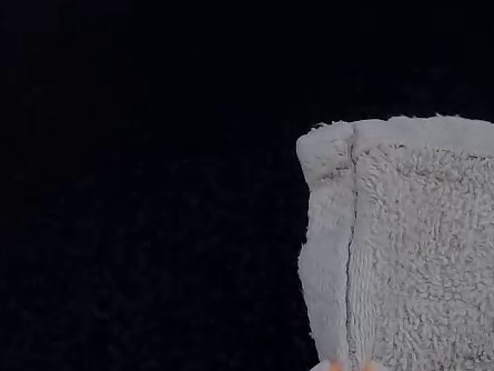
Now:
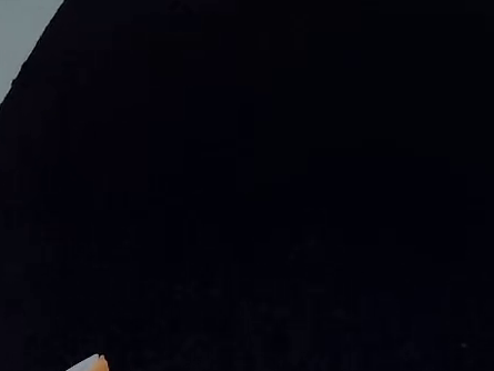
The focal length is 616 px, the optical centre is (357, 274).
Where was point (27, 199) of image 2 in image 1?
out of view
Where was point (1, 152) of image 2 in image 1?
out of view
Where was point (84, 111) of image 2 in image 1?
out of view
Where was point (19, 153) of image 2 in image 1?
out of view
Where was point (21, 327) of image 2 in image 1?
out of view
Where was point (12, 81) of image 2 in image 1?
out of view
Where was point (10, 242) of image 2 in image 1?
out of view
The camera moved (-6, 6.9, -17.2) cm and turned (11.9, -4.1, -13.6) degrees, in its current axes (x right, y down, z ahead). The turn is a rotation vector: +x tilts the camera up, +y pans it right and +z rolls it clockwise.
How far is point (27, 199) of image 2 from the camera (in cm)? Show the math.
Same point in image 1: out of view, so can't triangulate
Depth by eye ≈ 32.8 cm
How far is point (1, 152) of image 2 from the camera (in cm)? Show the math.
Same point in image 1: out of view, so can't triangulate
Depth by eye ≈ 35.0 cm
